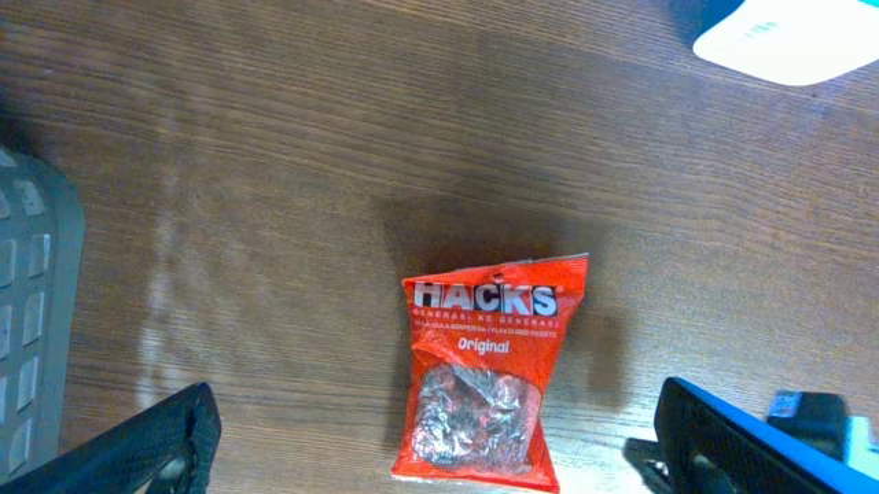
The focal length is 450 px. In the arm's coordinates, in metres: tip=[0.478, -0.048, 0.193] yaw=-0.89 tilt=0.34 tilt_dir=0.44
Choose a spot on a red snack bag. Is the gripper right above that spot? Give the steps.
Red snack bag: pixel (492, 310)
Spot straight below the gripper: (413, 260)
Offset right in the image ≈ 0.047 m
Offset up in the image ≈ -0.026 m
Image right, in the arm's axes = (cos(yaw), sin(yaw)) = (cos(-0.89), sin(-0.89)) = (0.629, -0.777)
Image up, in the arm's axes = (-sin(yaw), cos(yaw)) = (0.777, 0.629)
Move = offset right * image right + offset up * image up = 0.047 * (0.629, -0.777) + (-0.026) * (0.777, 0.629) = (0.009, -0.053) m
New position = tip + move = (0.478, -0.048) + (0.009, -0.053) = (0.487, -0.101) m
Length of the move = sqrt(0.009^2 + (-0.053)^2) = 0.054 m
Lined up (within 0.02 m)? 0.054 >= 0.02, so no
